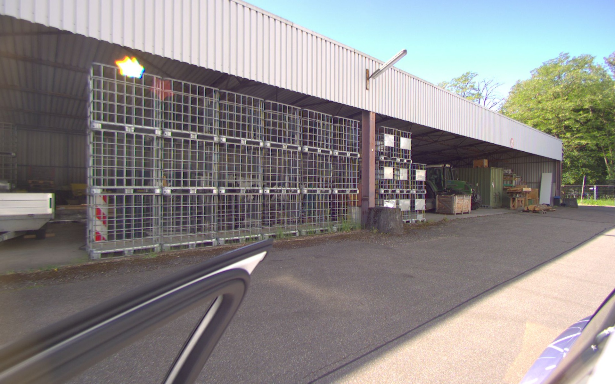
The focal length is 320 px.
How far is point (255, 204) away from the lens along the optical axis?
8.28 meters

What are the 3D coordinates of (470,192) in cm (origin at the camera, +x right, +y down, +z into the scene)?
(1044, 25, 1985)

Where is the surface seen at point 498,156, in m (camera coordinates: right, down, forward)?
(19.46, -3.12, 31.76)

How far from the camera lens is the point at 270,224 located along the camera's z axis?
10.0 metres

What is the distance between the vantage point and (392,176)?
11417 millimetres

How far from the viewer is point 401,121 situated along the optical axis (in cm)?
1917

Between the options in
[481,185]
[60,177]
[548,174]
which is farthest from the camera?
[548,174]

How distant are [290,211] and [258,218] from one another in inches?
42.6

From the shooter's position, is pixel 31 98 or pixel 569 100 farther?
pixel 569 100

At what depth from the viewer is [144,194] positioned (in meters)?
6.23

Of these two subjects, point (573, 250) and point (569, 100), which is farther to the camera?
point (569, 100)

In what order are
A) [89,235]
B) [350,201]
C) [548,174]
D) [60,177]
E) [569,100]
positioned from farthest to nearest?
[569,100]
[548,174]
[60,177]
[350,201]
[89,235]

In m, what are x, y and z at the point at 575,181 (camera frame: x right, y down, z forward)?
(30.23, -0.73, 35.29)

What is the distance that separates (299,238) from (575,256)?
6.22 meters

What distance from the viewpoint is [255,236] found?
8.08 metres

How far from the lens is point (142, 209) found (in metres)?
7.62

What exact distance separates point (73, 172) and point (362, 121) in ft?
51.8

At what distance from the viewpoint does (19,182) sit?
47.1 feet

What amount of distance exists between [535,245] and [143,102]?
965 centimetres

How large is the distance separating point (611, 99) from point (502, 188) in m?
30.4

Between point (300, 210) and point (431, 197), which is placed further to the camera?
point (431, 197)

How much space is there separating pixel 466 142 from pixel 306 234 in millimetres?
23539

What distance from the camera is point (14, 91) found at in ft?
39.2
